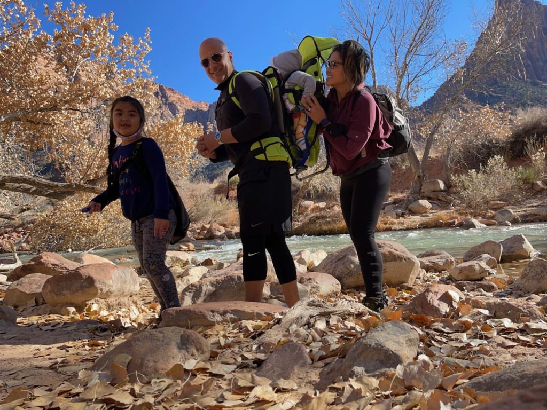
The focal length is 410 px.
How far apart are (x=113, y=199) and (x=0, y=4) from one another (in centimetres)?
729

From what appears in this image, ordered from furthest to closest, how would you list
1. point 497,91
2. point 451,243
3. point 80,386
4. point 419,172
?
point 497,91, point 419,172, point 451,243, point 80,386

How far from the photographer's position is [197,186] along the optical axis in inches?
1079

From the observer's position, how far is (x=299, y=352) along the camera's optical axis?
5.60 ft

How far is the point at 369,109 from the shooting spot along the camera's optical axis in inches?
91.1

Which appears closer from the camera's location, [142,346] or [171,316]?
[142,346]

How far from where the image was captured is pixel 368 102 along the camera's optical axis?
2.34 meters

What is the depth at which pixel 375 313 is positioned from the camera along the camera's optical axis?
226cm

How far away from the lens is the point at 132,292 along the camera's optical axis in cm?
432

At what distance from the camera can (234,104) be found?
8.00ft

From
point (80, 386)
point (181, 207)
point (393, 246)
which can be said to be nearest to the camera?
point (80, 386)

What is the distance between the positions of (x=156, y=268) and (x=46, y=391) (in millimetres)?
1054

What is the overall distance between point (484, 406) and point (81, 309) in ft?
12.8

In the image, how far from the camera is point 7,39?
7.89 metres

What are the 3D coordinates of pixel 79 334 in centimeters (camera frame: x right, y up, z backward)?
(-132, -88, -279)

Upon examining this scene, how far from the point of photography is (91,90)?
8.10 meters

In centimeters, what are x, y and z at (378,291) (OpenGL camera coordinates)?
(63, -52, -244)

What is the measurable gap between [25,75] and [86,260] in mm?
4252

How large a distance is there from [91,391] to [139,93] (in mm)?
10346

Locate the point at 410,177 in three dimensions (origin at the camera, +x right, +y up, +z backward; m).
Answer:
(7.73, 1.55, -23.02)

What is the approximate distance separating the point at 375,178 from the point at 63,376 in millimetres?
1929

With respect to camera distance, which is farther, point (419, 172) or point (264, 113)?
point (419, 172)

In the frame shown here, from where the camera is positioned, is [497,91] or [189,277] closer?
[189,277]
